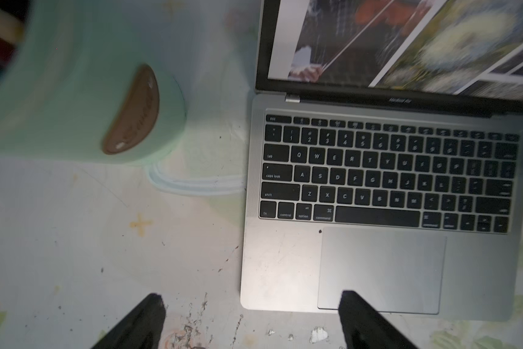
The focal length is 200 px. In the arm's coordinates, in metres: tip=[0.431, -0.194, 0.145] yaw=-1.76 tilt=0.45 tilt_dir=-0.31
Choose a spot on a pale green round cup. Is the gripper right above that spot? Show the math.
Pale green round cup: at (76, 94)
Going straight down, the gripper lands at: (245, 227)
Error right in the picture: about -0.072 m
Error up in the picture: about 0.084 m
Picture right, in the arm's axes = (cos(yaw), sin(yaw)) = (cos(-1.76), sin(-1.76)) = (-0.188, -0.982)
Picture up, in the arm's axes = (-sin(yaw), cos(yaw)) = (0.982, -0.188)
Move = error right * picture right + error up * picture up = -0.072 * (-0.188, -0.982) + 0.084 * (0.982, -0.188) = (0.096, 0.055) m
Goal = tip + move = (0.431, -0.194) + (0.096, 0.055) = (0.527, -0.139) m
Distance to move = sqrt(0.096^2 + 0.055^2) = 0.111 m
Lined up (within 0.02 m)? 0.111 >= 0.02, so no
